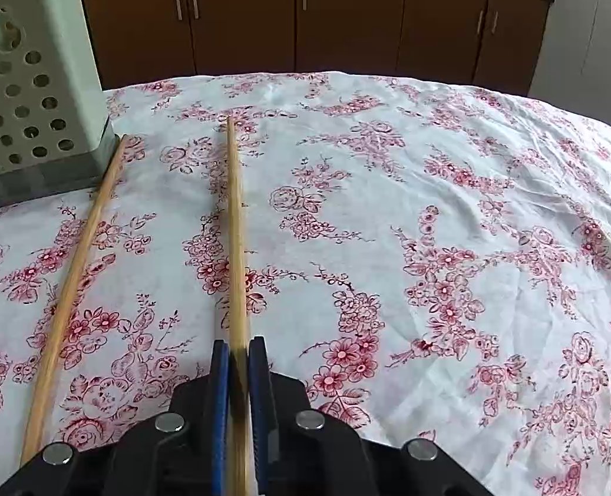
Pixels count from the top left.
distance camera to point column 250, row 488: 9.9cm
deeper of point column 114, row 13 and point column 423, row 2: point column 423, row 2
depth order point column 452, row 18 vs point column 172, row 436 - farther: point column 452, row 18
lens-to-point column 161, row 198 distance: 18.8cm
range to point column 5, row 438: 9.0cm
